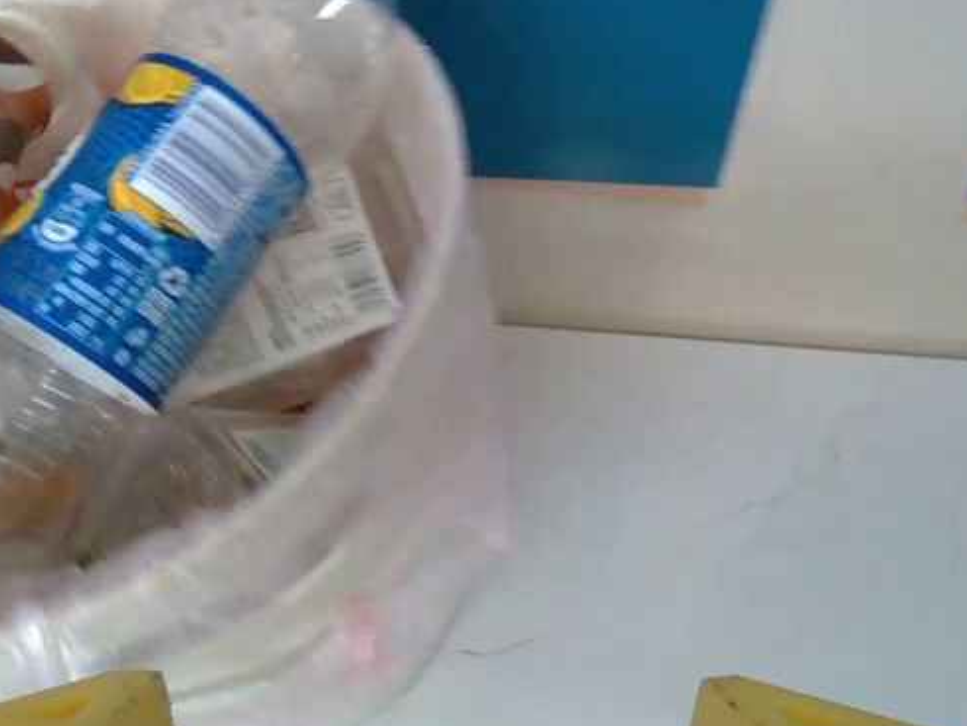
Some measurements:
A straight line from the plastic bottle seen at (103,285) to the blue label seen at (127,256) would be 0.01 meters long.
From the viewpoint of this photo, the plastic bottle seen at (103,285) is 0.18 meters away.
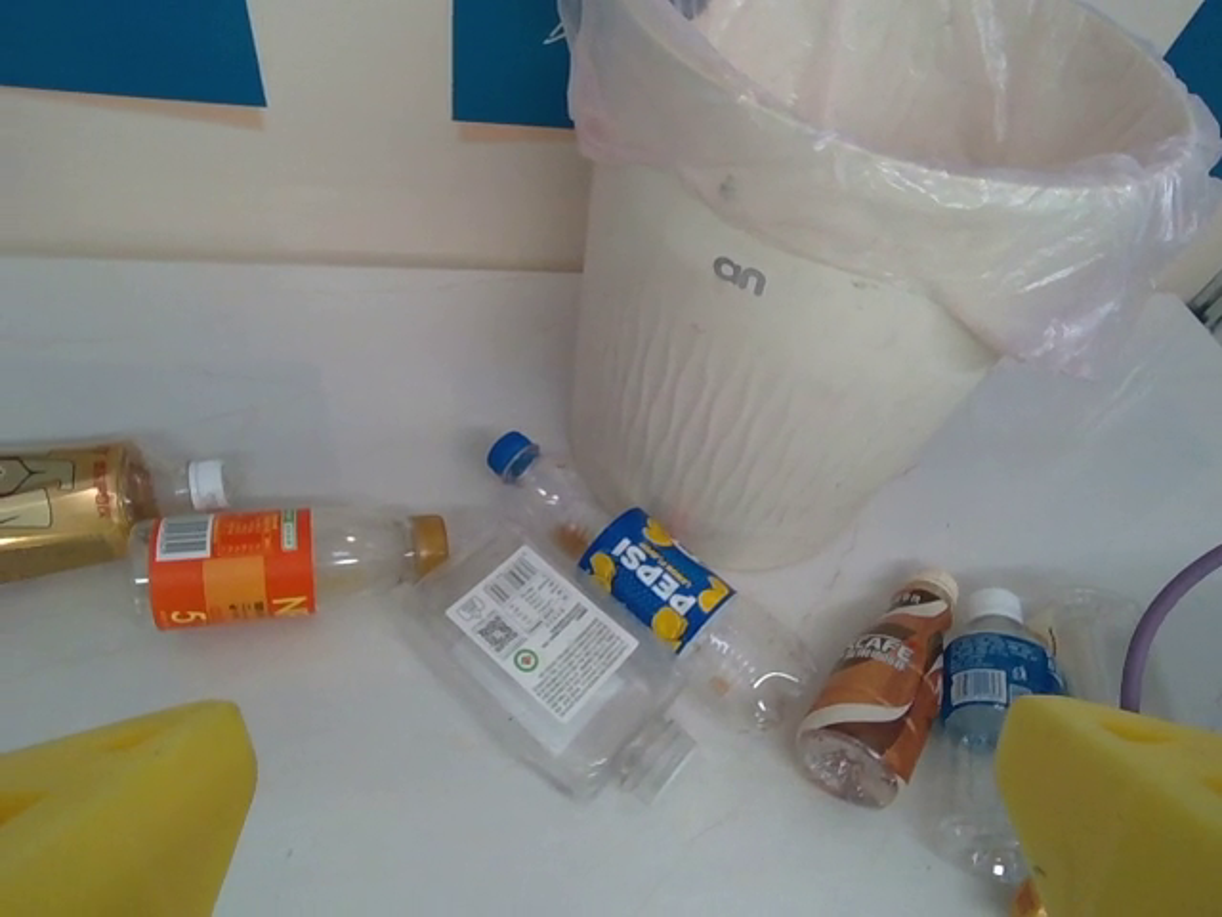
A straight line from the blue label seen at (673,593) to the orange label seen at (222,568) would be 0.23 meters long.
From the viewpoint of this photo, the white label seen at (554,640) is 0.39 meters away.
